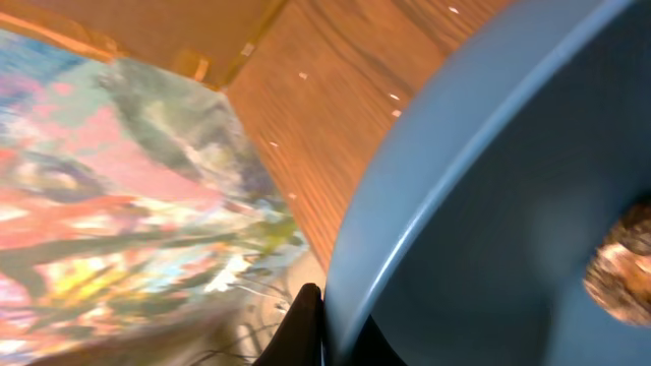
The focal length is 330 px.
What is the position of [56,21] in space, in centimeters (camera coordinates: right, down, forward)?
(-29.2, -17.4, 35.2)

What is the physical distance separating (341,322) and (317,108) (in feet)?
1.200

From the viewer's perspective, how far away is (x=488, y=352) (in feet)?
0.430

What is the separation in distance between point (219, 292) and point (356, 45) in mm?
1205

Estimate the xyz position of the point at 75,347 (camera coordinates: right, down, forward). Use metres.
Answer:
(-0.802, 0.522, 1.038)

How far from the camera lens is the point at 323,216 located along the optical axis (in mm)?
393

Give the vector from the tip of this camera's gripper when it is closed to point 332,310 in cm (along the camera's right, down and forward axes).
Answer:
(0.2, -0.5, -2.2)

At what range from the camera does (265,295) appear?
1.503m

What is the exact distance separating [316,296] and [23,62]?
48.2 centimetres

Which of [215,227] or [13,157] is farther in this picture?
[215,227]

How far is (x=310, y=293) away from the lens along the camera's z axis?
0.274ft

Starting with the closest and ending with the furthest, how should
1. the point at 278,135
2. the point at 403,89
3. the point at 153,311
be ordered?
the point at 403,89, the point at 278,135, the point at 153,311

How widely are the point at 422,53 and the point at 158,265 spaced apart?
2.867 ft

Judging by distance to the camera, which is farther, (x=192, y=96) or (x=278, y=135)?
(x=192, y=96)

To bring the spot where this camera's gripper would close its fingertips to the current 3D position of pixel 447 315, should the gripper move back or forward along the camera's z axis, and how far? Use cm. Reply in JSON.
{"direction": "forward", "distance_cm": 2.9}

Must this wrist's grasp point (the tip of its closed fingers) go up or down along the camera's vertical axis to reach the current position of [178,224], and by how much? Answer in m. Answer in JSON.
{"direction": "down", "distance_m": 0.065}

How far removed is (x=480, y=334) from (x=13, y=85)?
0.533 m

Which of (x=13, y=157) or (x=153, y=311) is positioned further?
(x=153, y=311)

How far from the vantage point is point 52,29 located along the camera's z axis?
14.00 inches

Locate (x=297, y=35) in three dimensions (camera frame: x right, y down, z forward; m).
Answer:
(-0.041, -0.199, 0.443)

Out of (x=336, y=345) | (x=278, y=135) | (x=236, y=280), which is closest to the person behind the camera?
(x=336, y=345)

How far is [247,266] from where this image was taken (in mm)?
1253

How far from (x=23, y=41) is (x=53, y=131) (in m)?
0.135

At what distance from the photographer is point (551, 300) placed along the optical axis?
5.47 inches

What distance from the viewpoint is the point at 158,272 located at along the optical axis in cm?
93.2

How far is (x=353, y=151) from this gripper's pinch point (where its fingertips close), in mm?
291

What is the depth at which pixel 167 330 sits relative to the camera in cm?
136.3
